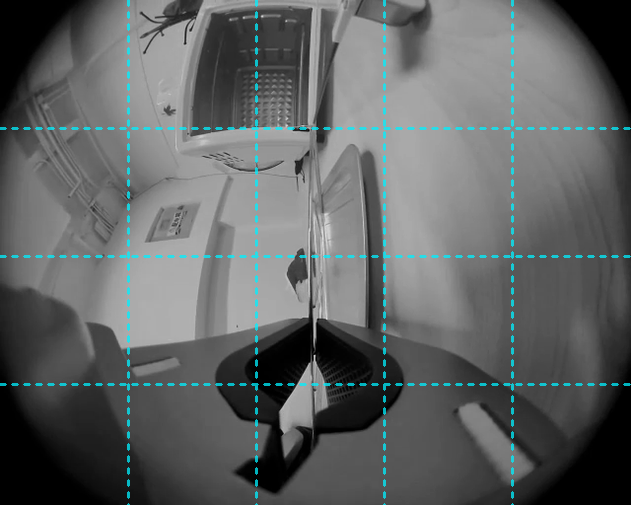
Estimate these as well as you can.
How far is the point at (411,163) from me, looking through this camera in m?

0.079

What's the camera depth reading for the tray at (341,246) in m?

0.186

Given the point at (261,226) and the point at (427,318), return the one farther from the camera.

point at (261,226)

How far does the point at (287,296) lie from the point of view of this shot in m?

1.086

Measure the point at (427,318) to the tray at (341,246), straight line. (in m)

0.126

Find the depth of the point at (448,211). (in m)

0.061

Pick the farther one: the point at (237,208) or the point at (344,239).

point at (237,208)

